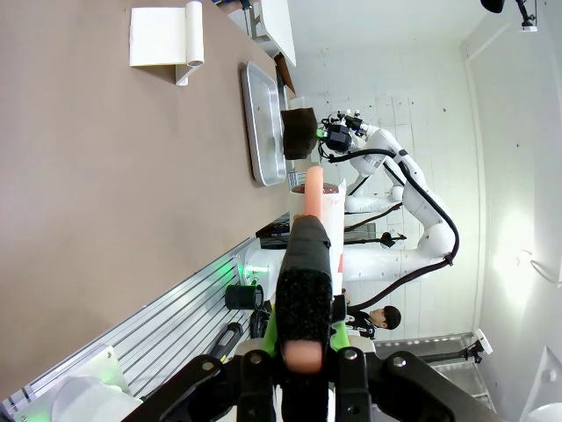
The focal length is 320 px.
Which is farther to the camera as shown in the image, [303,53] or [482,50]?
[303,53]

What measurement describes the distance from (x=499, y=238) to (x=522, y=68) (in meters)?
1.940

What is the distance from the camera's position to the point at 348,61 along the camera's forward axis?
3.727 meters

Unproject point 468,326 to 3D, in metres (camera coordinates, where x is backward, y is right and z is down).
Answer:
(-3.955, 2.761, 1.635)

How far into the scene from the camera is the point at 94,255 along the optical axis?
32.3 centimetres

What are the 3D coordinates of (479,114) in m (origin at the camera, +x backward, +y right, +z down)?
(-3.236, 2.406, -1.226)

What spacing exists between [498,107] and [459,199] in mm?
1339

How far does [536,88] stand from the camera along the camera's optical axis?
189.6cm

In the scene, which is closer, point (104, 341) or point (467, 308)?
point (104, 341)

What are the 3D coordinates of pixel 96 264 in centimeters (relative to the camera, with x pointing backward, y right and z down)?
(-32.4, -21.4, 5.6)

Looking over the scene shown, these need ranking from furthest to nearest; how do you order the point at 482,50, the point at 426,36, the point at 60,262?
1. the point at 426,36
2. the point at 482,50
3. the point at 60,262

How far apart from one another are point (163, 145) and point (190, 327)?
0.467 m

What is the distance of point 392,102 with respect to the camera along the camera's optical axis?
12.092 ft

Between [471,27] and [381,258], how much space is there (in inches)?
129.26

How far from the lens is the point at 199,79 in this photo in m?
0.589

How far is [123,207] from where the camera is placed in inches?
14.91

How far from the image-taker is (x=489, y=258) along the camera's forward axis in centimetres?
340.8

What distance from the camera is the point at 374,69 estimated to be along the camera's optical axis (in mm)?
3654

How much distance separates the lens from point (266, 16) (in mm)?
1167

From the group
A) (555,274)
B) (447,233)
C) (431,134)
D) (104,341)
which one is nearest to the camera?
(104,341)

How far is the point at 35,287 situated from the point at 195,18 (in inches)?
16.39

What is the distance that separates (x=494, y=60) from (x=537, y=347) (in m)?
2.869

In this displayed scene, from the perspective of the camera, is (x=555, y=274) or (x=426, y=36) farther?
(x=426, y=36)
